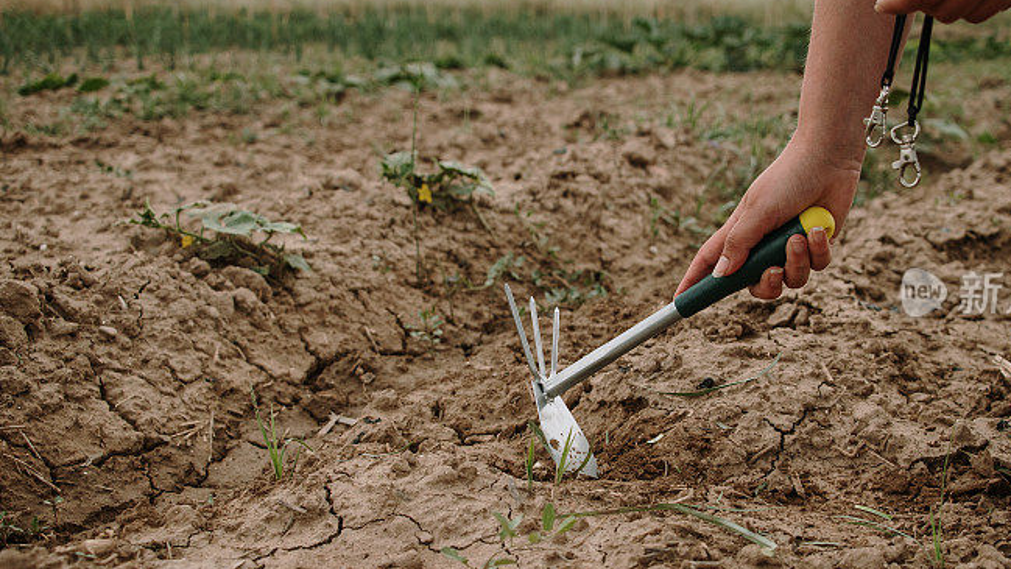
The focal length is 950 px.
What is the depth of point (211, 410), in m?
0.982
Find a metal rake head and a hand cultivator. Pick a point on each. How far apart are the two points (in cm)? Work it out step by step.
Metal rake head: pixel (553, 407), depth ≈ 94.3 cm
Hand cultivator: pixel (634, 337), depth ≈ 89.0 cm
Offset across the image ≈ 10.8 cm
Depth offset = 94.3 - 89.0 = 5.3 cm
Straight-line distance = sqrt(offset across the image^2 + depth offset^2) = sqrt(10.8^2 + 5.3^2) = 12.0 cm
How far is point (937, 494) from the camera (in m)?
0.857
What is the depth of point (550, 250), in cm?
133.9
